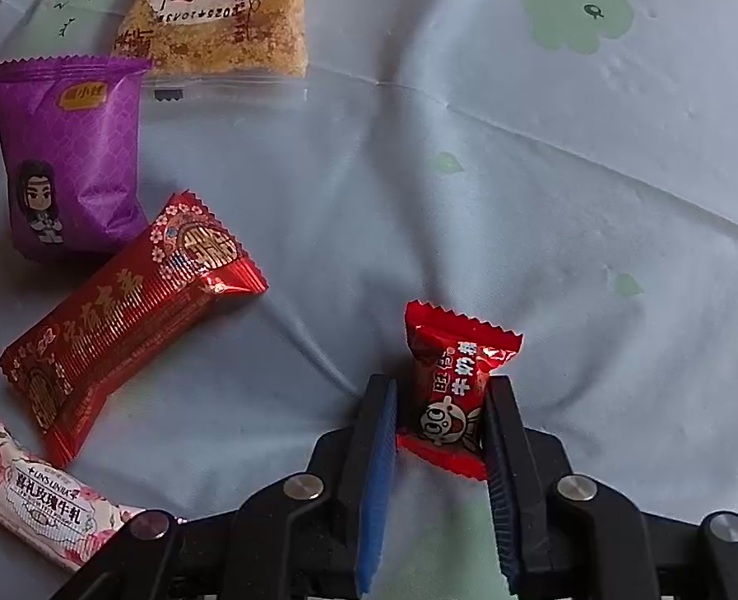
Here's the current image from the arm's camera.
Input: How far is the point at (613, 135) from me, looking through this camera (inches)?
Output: about 5.5 in
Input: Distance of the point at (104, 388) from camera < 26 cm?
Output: yes
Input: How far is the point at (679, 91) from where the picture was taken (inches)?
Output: about 5.6 in
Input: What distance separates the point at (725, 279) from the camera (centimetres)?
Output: about 12.4 cm
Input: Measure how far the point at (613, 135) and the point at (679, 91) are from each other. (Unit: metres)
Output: about 0.039 m
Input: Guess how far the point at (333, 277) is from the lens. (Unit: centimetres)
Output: about 13.3 cm
